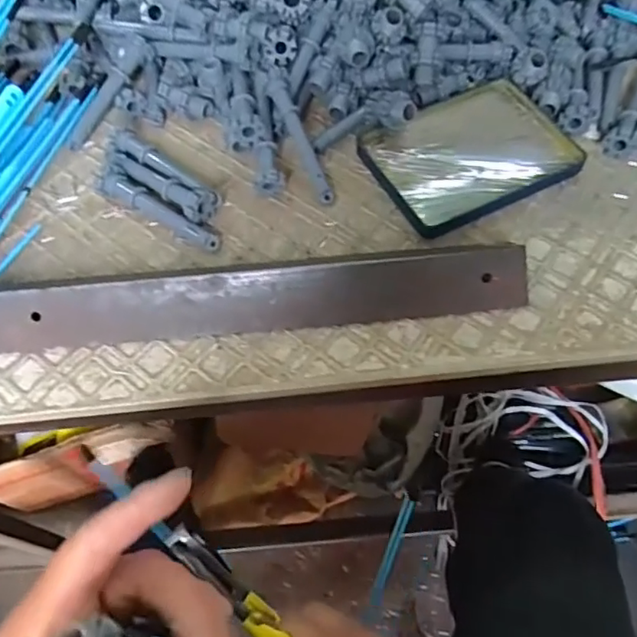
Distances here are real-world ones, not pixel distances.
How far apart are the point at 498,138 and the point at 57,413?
33.5cm

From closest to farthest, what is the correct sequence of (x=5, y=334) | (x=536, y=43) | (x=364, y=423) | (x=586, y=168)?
(x=5, y=334) → (x=586, y=168) → (x=536, y=43) → (x=364, y=423)

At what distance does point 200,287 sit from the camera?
1.049ft

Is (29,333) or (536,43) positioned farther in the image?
(536,43)

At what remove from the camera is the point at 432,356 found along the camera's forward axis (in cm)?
31.5

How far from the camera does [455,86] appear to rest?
0.41 metres

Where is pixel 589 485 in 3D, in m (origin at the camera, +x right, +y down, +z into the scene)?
(0.451, 0.278, 0.930)

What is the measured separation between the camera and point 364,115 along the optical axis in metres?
0.40

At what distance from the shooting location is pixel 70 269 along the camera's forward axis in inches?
14.09

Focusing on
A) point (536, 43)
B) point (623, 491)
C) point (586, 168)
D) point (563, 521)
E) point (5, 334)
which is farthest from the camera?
point (623, 491)

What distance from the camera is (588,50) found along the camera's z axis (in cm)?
43.0

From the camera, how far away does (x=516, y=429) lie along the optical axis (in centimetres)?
103.3

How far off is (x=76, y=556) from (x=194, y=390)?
112 millimetres

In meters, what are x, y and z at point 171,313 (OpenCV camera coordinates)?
(-0.083, -0.003, 0.323)

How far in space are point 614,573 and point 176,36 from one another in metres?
0.53

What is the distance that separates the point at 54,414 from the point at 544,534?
0.39m

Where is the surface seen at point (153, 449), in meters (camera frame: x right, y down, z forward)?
(-0.278, 0.221, 0.961)

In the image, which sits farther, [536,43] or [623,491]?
[623,491]

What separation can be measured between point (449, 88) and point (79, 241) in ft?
0.91

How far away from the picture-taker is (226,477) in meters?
1.00

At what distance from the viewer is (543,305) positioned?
1.086 ft

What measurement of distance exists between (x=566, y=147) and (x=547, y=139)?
1.4 cm

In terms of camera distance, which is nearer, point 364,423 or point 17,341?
point 17,341
